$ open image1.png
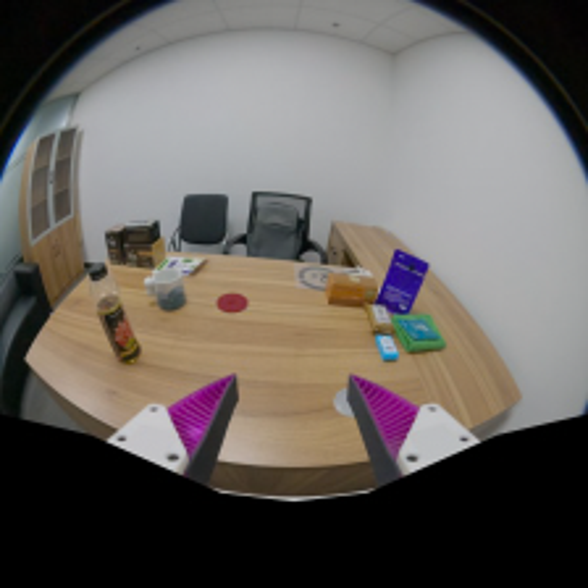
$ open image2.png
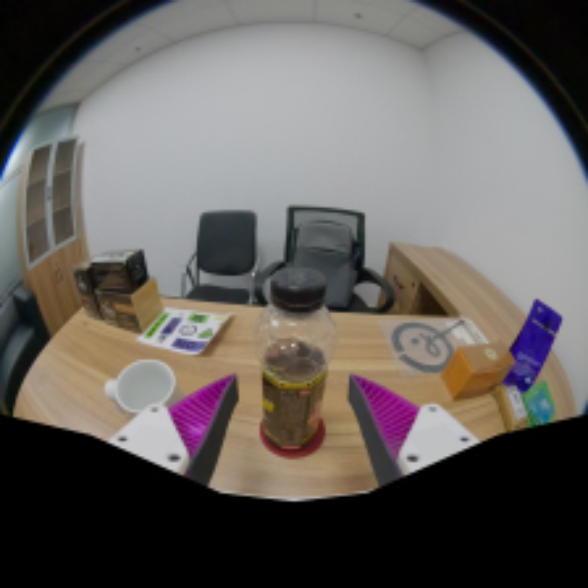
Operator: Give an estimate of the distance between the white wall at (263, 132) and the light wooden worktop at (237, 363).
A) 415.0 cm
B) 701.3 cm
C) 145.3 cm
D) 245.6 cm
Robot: C) 145.3 cm
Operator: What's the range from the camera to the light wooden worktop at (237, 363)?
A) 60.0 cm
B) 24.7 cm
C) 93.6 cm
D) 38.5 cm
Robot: D) 38.5 cm
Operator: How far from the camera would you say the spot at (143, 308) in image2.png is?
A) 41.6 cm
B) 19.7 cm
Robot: A) 41.6 cm
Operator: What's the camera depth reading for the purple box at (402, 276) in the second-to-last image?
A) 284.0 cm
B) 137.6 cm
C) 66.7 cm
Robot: C) 66.7 cm
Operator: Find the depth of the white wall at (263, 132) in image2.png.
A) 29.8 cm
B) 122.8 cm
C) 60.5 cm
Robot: B) 122.8 cm
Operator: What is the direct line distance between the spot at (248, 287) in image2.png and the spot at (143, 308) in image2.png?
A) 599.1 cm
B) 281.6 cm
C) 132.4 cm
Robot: C) 132.4 cm
